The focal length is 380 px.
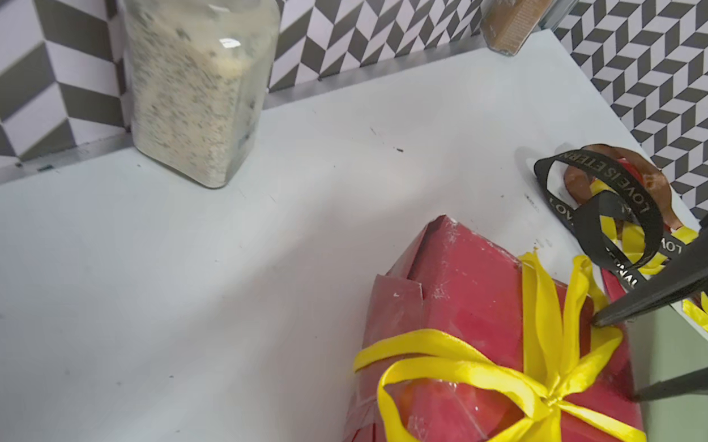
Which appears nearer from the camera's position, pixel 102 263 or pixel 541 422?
pixel 541 422

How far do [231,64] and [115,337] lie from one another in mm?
126

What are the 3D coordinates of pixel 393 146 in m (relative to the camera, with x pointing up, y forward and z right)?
(0.057, 0.325, 0.035)

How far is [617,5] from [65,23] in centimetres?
68.6

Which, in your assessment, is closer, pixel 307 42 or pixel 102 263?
pixel 102 263

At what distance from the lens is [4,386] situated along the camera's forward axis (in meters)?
0.15

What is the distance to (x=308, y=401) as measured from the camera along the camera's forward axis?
0.635 ft

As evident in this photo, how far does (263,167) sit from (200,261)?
0.08 m

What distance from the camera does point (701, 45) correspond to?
1.728 feet

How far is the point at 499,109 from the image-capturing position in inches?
16.89

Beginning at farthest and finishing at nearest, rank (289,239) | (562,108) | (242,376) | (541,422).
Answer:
(562,108) > (289,239) > (242,376) > (541,422)

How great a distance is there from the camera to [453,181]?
13.23 inches

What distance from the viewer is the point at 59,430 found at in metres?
0.15

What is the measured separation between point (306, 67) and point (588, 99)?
0.45 metres

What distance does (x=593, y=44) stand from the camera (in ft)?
2.00

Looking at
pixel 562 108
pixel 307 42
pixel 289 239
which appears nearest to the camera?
pixel 289 239

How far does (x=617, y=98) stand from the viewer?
61.1cm

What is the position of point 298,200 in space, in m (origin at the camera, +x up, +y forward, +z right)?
(0.012, 0.257, -0.035)

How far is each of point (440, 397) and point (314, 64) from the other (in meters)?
0.26

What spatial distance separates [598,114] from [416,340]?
0.53 meters

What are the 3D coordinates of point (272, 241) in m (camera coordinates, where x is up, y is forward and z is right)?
(-0.013, 0.234, -0.048)

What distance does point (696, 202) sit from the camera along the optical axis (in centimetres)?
59.4
